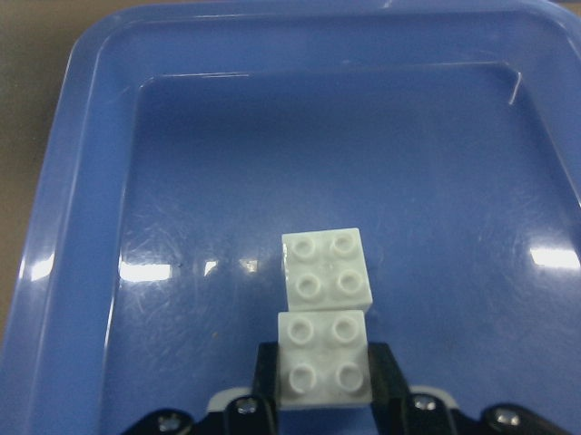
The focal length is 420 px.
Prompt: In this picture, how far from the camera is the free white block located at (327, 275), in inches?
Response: Maybe 6.3 in.

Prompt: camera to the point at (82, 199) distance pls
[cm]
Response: About 17.6 cm from the camera.

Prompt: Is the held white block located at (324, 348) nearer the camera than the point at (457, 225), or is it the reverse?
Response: Pretty sure it's the held white block located at (324, 348).

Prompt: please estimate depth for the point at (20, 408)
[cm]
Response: About 13.2 cm.

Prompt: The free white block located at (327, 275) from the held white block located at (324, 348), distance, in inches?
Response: They're about 1.1 in apart.

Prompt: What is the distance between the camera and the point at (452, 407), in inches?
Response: It's 4.3 in away.

